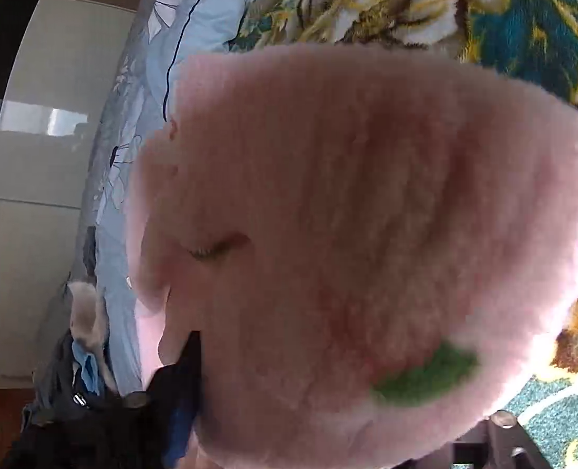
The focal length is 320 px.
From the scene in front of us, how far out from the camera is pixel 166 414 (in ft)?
0.227

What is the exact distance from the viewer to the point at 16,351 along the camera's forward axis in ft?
4.158

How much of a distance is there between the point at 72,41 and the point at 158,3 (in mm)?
1299

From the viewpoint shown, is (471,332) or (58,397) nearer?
(471,332)

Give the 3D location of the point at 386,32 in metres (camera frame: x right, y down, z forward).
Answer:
(0.049, -0.100, 0.131)

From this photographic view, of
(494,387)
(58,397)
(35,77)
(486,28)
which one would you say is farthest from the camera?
(35,77)

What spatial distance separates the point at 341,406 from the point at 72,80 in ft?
5.402

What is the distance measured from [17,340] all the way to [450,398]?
204.9 cm

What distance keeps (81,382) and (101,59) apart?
1.471 m

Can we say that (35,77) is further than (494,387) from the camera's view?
Yes

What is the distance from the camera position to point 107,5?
3.495ft

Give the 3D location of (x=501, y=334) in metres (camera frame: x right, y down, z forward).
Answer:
(0.052, 0.023, 0.063)

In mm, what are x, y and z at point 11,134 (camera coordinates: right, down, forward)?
(-1265, -498, 1020)

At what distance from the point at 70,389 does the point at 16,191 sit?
1.332m

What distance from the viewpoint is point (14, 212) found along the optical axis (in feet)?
3.724

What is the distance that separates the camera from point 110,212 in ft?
1.132

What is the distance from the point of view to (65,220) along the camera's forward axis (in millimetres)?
1308

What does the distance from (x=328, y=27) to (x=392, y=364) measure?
18.2cm

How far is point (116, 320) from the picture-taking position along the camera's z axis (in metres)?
0.365

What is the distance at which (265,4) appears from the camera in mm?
228

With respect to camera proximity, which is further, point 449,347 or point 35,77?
point 35,77

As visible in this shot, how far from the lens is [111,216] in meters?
0.342

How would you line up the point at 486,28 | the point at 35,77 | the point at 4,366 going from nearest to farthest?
1. the point at 486,28
2. the point at 35,77
3. the point at 4,366
